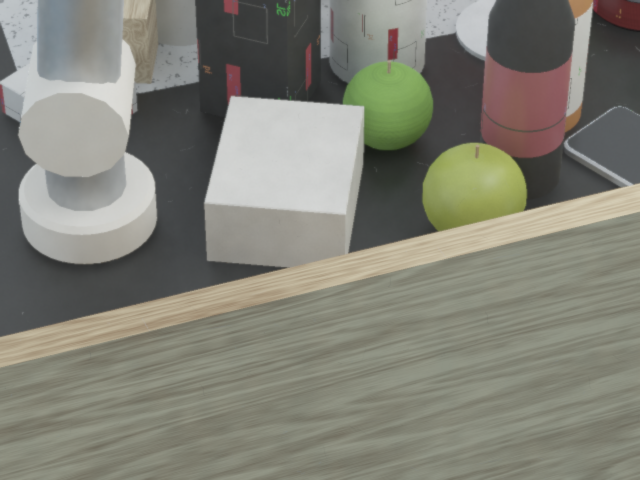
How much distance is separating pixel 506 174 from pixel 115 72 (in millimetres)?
277

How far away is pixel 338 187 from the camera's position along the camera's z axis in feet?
4.697

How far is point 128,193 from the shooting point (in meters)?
1.457

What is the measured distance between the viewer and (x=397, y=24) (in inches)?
61.30

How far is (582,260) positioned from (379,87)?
453mm

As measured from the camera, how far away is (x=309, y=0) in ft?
5.024

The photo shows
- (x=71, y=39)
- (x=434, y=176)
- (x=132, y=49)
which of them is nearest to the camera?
(x=71, y=39)

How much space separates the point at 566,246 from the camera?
107.1cm

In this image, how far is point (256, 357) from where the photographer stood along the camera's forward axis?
1.045m

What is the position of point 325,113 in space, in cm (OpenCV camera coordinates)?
(0.4, -9.1, 149.3)

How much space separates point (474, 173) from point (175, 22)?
322 millimetres

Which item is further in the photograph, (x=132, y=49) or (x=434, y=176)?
(x=132, y=49)

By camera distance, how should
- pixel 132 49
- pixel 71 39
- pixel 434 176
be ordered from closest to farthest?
pixel 71 39
pixel 434 176
pixel 132 49

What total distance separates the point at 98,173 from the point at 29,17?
11.53 inches

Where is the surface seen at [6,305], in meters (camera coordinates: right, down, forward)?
(-0.214, 0.045, 1.423)

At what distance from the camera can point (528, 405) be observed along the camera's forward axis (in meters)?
1.144

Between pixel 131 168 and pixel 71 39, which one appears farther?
pixel 131 168

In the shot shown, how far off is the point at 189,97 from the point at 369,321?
0.573 meters

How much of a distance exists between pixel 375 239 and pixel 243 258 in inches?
3.79

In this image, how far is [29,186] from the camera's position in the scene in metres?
1.462

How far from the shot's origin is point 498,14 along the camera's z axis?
4.662 ft

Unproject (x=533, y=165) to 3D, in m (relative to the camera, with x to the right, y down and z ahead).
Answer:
(0.152, -0.053, 1.484)
